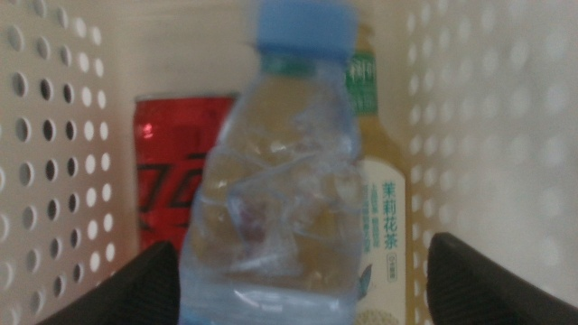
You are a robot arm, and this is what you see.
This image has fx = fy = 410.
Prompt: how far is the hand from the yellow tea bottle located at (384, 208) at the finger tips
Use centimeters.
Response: 10.5 cm

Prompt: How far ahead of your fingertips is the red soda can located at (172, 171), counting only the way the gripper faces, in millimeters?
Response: 82 mm

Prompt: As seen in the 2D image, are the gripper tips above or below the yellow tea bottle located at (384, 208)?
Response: Below

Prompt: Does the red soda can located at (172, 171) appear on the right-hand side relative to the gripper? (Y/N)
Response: N

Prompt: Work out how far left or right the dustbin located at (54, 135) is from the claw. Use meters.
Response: Left 0.106 m

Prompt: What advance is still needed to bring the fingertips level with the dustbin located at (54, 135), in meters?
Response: 0.072 m

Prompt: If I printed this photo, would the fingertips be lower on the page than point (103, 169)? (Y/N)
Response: Y

